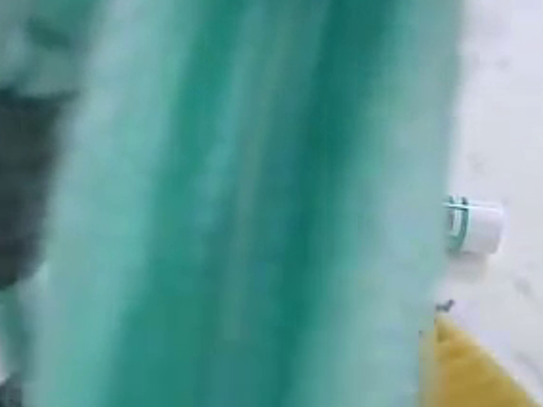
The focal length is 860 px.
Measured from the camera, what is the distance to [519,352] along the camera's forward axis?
30.0 cm

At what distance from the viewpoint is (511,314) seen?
31.1cm

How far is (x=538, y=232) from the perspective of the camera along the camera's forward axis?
34.1 centimetres

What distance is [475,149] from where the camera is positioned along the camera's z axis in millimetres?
372

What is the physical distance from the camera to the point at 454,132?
1.242 feet

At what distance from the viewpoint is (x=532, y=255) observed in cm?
33.1

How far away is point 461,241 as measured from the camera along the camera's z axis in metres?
0.322
